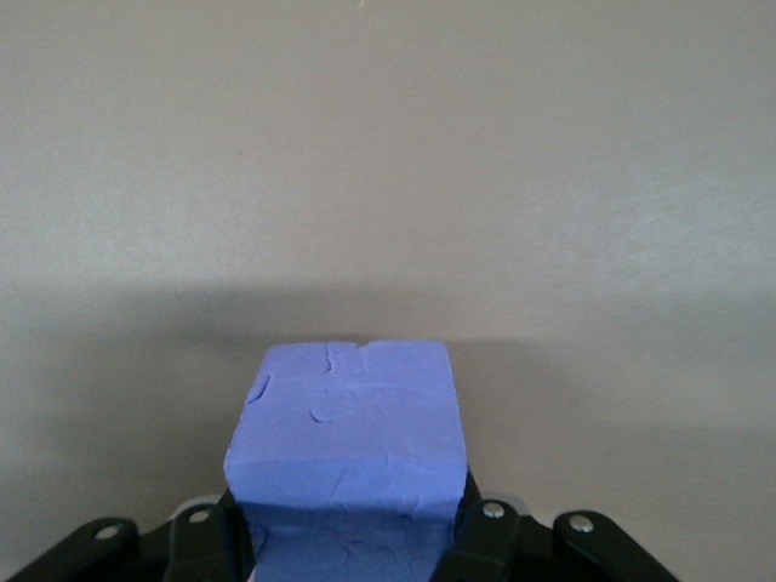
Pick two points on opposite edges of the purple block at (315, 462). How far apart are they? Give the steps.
True size ≈ 5.6 cm
Edge pixels: (224, 465), (464, 459)
Size in pixels = √((464 − 224)² + (465 − 459)²) = 240 px
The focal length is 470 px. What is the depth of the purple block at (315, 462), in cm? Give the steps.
Depth = focal length × true size ÷ size in pixels = 470 × 5.6 ÷ 240 = 11.0 cm
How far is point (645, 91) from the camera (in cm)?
20.3
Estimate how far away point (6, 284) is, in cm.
25.2
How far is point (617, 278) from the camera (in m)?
0.21
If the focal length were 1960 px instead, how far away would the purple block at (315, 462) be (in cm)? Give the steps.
Depth = focal length × true size ÷ size in pixels = 1960 × 5.6 ÷ 240 = 45.7 cm
